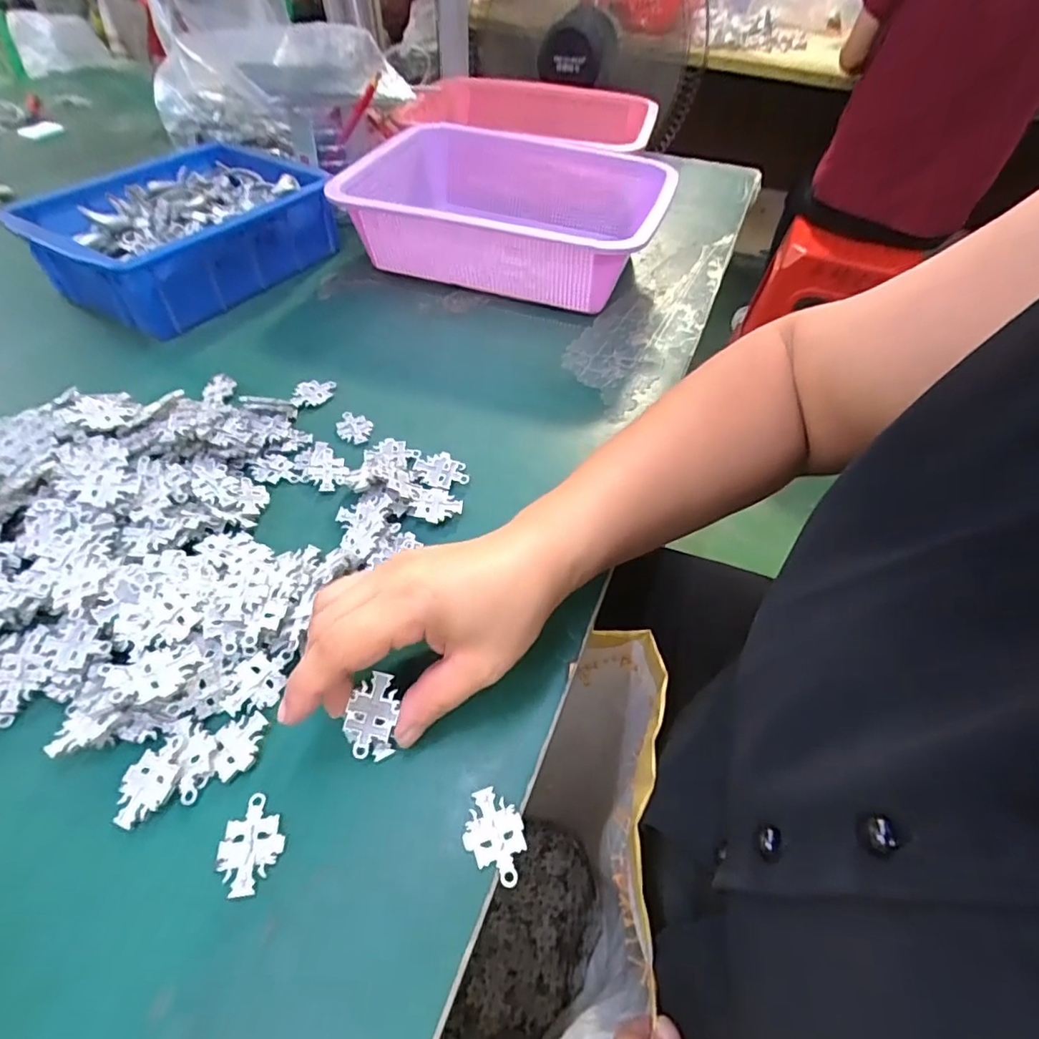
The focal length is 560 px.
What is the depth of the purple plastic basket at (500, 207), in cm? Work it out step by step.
Edges: (333, 177), (649, 242)
Physical size ≈ 33.3 cm
Size in pixels = √((649 - 333)² + (242 - 177)²) = 323 px
Depth = focal length · physical size / size in pixels = 560 · 33.3 / 323 = 57.7 cm
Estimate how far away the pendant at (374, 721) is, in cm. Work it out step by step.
Edges: (377, 670), (365, 759)
Physical size ≈ 4.2 cm
Size in pixels = √((377 - 365)² + (759 - 670)²) = 90 px
Depth = focal length · physical size / size in pixels = 560 · 4.2 / 90 = 26.1 cm
